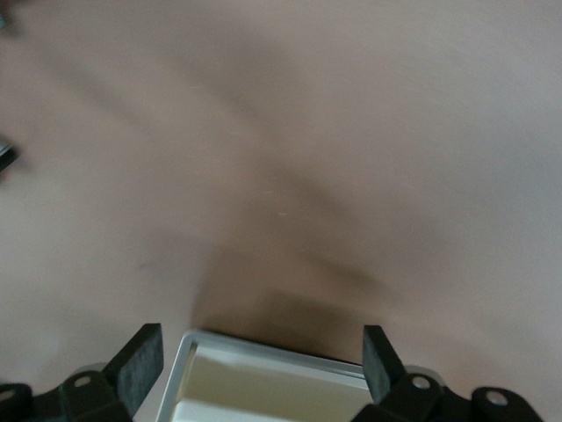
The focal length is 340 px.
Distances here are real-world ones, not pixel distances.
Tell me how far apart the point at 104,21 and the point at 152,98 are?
0.181 ft

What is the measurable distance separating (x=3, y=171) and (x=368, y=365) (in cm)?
35.6

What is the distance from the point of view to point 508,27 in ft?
0.670

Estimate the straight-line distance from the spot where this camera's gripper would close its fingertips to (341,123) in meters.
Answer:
0.165

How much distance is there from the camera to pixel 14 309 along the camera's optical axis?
1.497ft

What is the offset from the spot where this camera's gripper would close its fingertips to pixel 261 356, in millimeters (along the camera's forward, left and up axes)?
(263, 18, -116)

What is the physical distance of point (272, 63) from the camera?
23.1 centimetres

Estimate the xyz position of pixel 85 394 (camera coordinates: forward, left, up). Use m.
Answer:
(0.100, 0.059, -0.053)

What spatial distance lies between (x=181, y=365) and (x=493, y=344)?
0.365m

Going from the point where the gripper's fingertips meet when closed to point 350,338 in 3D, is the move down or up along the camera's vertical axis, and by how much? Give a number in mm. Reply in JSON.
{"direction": "down", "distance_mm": 89}

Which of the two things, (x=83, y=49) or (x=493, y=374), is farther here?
(x=493, y=374)

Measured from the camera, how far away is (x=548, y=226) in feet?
0.946

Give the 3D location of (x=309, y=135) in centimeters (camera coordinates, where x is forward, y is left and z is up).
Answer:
(26.0, -2.0, 6.0)

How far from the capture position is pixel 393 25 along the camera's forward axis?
210 millimetres

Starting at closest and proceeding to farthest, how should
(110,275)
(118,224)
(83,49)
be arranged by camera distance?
(83,49) < (118,224) < (110,275)

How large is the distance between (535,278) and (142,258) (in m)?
0.398

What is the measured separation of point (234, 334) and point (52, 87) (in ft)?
1.080

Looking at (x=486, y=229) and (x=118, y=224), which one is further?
(x=118, y=224)

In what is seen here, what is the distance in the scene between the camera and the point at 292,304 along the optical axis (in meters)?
0.388

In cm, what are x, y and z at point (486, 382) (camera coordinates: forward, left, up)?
(44.9, -27.0, -22.4)

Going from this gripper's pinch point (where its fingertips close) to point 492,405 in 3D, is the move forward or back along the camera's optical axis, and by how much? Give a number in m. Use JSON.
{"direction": "back", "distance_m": 0.072}

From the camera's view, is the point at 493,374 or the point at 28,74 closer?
the point at 28,74

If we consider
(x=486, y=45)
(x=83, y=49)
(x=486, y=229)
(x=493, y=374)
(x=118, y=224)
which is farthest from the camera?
(x=493, y=374)

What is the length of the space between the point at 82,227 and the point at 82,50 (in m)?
0.180

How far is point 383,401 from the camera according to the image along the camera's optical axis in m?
0.095

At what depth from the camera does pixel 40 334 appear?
1.608 feet

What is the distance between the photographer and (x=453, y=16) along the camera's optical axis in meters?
0.203
